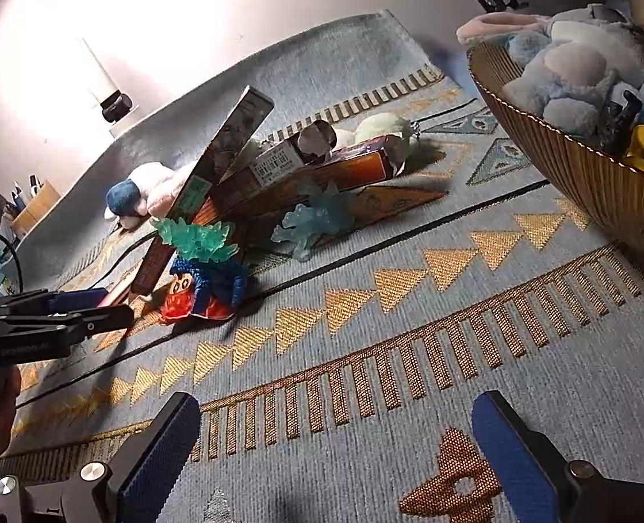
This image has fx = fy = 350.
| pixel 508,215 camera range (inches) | 6.5 |
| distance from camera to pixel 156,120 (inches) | 13.0 |
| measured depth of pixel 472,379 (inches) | 4.6 |
